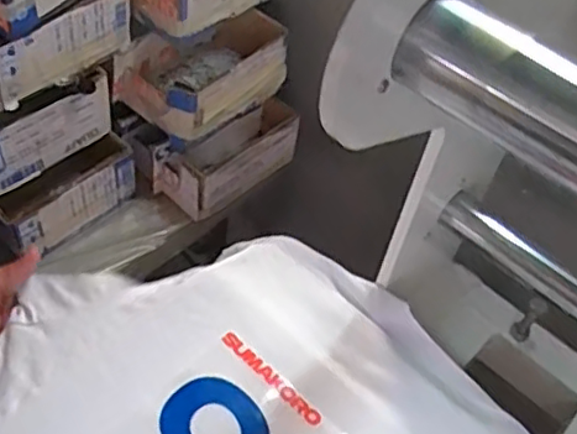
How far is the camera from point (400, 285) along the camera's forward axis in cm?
71.3

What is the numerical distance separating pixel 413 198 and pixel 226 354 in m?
0.18

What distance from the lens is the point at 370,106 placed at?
344 millimetres

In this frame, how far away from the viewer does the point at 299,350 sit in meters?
0.55

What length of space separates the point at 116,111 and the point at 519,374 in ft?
1.60

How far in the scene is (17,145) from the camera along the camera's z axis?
65.8 centimetres

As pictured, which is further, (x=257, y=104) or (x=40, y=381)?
(x=257, y=104)

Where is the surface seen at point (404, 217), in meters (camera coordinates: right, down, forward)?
(0.087, 0.000, 0.540)

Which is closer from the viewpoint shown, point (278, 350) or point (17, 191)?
point (278, 350)

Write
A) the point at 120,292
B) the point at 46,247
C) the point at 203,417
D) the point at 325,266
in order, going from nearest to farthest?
the point at 203,417 < the point at 120,292 < the point at 325,266 < the point at 46,247

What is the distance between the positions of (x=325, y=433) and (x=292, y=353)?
0.07 metres

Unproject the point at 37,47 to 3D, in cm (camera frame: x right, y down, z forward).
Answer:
(-22.5, -15.2, 61.0)

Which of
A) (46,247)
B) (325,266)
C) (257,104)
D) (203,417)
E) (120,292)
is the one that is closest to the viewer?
(203,417)

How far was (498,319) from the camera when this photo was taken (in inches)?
29.51

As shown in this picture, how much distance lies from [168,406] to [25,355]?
119mm

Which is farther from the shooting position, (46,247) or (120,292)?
(46,247)

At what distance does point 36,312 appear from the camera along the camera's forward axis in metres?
0.56

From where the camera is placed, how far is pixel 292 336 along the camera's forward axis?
56.0 centimetres

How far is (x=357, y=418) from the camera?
0.52 m

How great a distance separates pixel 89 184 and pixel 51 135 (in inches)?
2.54

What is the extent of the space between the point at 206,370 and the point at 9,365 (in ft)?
0.49

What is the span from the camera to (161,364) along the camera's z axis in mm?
526

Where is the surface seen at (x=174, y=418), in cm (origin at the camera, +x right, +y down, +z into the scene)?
(-8.1, 14.2, 50.2)
